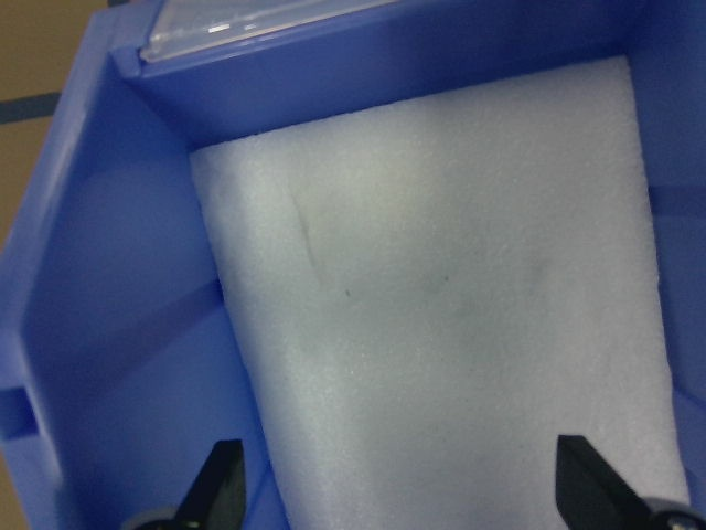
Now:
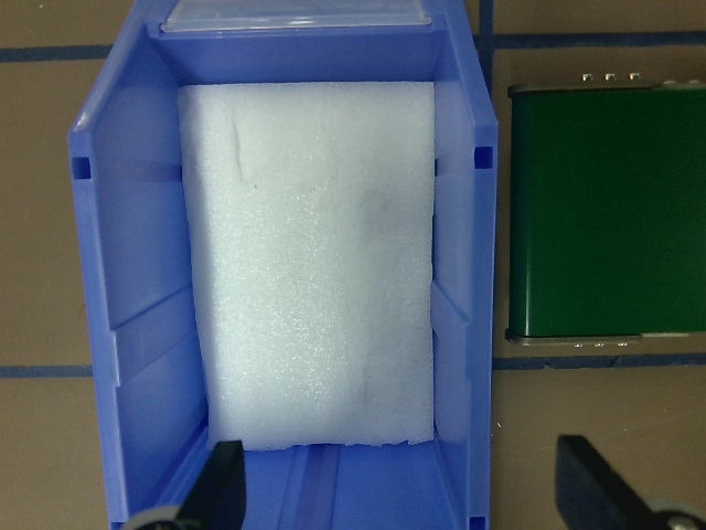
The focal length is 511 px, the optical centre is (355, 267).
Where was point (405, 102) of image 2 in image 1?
[581, 99]
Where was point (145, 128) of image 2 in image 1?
[147, 250]
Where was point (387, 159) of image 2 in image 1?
[565, 203]
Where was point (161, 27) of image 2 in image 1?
[141, 54]
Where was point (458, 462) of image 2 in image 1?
out of view
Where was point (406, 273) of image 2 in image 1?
[627, 387]
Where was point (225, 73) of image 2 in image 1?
[265, 114]
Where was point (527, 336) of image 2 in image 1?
out of view
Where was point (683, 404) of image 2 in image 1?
out of view
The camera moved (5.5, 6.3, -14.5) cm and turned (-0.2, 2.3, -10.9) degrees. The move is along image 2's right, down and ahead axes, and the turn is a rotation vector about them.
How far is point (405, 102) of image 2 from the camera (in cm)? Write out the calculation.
In image 1: (581, 99)
Lens distortion: small
Without the rotation = (581, 99) rotated by (0.2, -2.3, 10.9) degrees = (584, 143)
Parallax in x = 584 - 405 = 179 px
Pixels from centre = 584 - 355 = 229 px
Depth = (focal length * move right - pixels from centre * move ahead) / parallax = (511 * 5.5 - 229 * (-14.5)) / 179 = (2810.5 - (-3320.5)) / 179 = 6131 / 179 = 34.3 cm
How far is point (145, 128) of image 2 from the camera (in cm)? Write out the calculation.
In image 1: (147, 250)
Lens distortion: small
Without the rotation = (147, 250) rotated by (0.2, -2.3, 10.9) degrees = (130, 206)
Parallax in y = 206 - 128 = 78 px
Pixels from centre = 206 - 267 = -61 px
Depth = (focal length * move down - pixels from centre * move ahead) / parallax = (511 * 6.3 - (-61) * (-14.5)) / 78 = (3219.3 - 884.5) / 78 = 2334.8 / 78 = 29.9 cm
